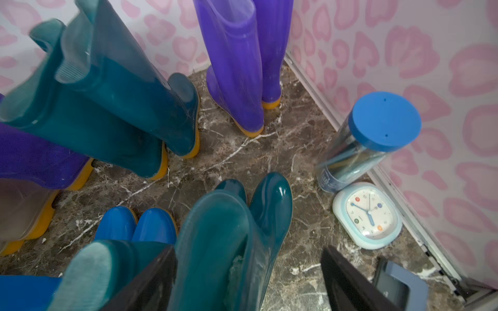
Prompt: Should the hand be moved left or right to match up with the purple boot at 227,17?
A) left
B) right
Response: A) left

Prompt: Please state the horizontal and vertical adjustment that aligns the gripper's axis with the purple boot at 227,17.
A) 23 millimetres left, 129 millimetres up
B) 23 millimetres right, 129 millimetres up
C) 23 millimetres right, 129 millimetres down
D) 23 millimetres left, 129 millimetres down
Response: A) 23 millimetres left, 129 millimetres up

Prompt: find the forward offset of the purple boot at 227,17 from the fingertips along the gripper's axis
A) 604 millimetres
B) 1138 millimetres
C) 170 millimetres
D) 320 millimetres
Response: C) 170 millimetres

